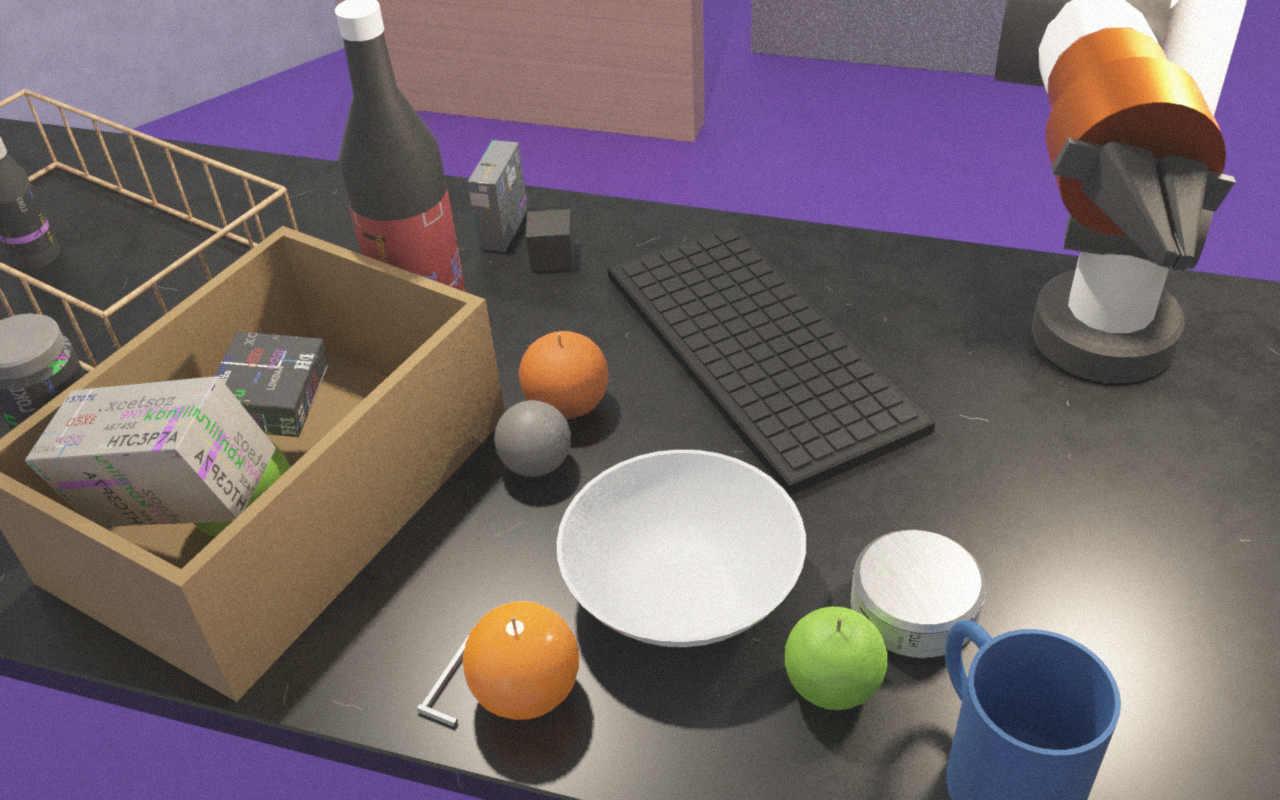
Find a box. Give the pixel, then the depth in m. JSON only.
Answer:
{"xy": [153, 453], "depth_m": 0.761}

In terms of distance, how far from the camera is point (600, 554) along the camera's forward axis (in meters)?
0.861

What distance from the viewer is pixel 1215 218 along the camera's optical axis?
260.3 cm

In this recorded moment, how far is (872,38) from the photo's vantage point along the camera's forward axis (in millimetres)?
3090

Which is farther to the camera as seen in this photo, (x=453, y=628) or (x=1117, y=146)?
(x=453, y=628)

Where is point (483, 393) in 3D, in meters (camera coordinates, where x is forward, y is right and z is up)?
(0.947, -0.119, 0.005)

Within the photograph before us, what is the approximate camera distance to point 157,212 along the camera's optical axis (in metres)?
1.226

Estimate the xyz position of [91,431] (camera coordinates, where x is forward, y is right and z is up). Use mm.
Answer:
(796, -350, -20)

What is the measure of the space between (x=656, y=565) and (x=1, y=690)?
1454 millimetres

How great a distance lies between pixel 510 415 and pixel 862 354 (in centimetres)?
29.2

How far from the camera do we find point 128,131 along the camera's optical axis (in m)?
1.168

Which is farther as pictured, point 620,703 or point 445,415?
point 445,415

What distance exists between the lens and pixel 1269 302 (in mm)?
1045

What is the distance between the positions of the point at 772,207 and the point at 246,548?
2080 mm

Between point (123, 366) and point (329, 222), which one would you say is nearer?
point (123, 366)

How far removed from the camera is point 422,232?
37.31 inches

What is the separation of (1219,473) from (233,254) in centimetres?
86.6

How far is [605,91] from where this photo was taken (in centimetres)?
288.8
